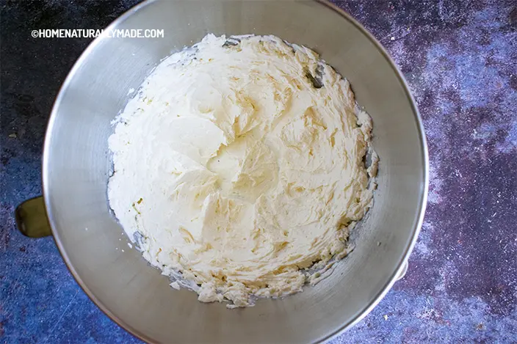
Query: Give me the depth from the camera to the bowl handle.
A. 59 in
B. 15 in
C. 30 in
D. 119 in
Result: B
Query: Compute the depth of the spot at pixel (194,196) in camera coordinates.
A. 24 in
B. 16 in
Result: B
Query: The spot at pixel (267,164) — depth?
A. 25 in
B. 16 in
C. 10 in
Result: B
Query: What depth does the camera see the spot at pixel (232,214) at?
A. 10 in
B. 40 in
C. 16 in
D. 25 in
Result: C
